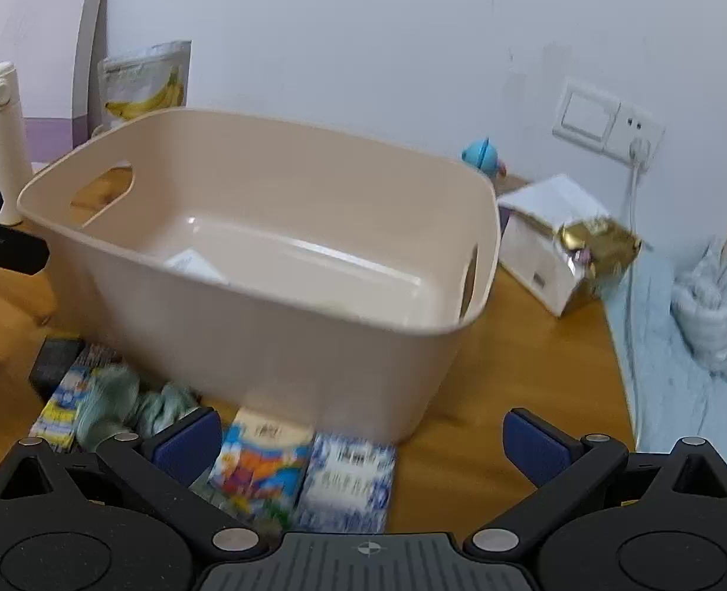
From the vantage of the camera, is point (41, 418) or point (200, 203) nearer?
point (41, 418)

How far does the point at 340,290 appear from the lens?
1.203 ft

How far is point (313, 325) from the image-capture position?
0.18 m

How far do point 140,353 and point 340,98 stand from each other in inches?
20.58

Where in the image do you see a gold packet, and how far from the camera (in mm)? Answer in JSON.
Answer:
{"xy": [597, 243], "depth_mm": 386}

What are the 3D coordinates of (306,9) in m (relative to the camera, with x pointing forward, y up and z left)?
(0.553, 0.424, 0.085)

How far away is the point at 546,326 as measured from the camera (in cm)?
38.4

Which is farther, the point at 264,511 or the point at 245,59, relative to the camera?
the point at 245,59

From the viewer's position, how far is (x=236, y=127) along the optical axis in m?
0.35

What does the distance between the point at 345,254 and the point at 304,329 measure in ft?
0.71

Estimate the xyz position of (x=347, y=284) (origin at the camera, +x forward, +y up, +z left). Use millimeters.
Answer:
(373, 9, 14)

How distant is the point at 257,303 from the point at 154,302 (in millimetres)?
64

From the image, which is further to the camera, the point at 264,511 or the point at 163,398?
the point at 163,398

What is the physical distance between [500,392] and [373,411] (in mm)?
134

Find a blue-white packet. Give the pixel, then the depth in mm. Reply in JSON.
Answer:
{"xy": [349, 485], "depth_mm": 221}

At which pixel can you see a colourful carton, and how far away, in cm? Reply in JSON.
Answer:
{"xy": [261, 467], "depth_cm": 22.1}

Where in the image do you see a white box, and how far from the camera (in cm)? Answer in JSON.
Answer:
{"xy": [544, 231], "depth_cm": 38.8}

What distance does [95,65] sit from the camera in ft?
2.13

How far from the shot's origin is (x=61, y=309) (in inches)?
9.96

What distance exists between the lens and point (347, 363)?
19.8 cm

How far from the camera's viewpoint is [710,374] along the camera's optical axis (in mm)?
459
